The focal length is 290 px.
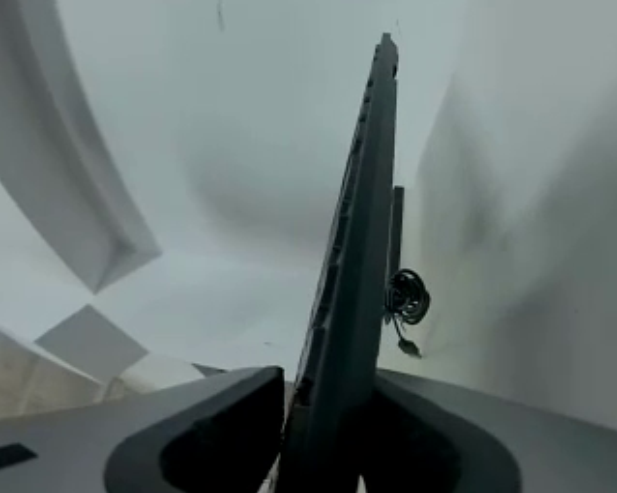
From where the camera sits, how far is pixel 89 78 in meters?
0.397

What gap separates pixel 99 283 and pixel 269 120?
0.694 m

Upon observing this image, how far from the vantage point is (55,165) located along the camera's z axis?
0.568 metres

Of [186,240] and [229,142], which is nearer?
[229,142]

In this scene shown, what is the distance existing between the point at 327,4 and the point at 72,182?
2.349ft

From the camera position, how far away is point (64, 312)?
0.700 meters

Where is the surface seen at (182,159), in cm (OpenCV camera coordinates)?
(-24.4, -16.5, 52.4)

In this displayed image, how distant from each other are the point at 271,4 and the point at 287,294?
1.996 ft

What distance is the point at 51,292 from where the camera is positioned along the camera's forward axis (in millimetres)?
715

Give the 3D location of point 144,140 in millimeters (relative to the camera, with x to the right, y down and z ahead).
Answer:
(-316, -199, 495)

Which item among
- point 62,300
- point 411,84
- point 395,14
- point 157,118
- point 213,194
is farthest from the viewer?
point 62,300

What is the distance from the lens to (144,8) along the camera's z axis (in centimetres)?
30.7

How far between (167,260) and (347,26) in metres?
0.733

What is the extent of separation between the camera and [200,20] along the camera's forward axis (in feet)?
1.051

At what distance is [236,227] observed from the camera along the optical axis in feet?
2.158

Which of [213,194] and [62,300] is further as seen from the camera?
[62,300]

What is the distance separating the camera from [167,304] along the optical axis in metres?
0.716

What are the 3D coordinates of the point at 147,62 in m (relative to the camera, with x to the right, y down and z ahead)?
(-0.254, -0.283, 0.374)

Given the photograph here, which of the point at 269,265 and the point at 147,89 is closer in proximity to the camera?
the point at 147,89

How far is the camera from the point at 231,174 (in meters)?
0.539

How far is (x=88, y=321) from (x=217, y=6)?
0.928m

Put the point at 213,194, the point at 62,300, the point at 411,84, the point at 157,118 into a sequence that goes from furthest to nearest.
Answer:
the point at 62,300 > the point at 213,194 > the point at 157,118 > the point at 411,84

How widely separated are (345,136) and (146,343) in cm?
95.2
